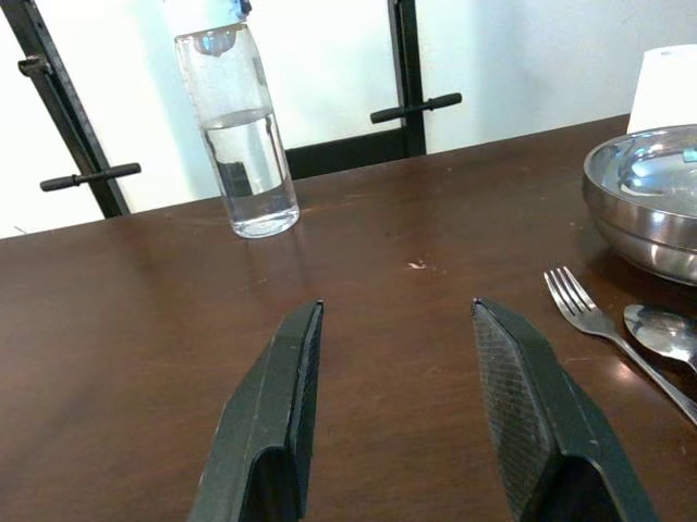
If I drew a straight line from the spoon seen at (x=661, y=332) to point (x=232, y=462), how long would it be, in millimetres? 252 millimetres
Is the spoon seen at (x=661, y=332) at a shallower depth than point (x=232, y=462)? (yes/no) no
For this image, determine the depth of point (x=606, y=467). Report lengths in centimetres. 6.4 centimetres
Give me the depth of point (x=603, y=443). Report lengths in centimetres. 6.7 centimetres
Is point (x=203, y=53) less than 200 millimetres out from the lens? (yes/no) no
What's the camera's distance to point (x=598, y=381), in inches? 8.8 inches
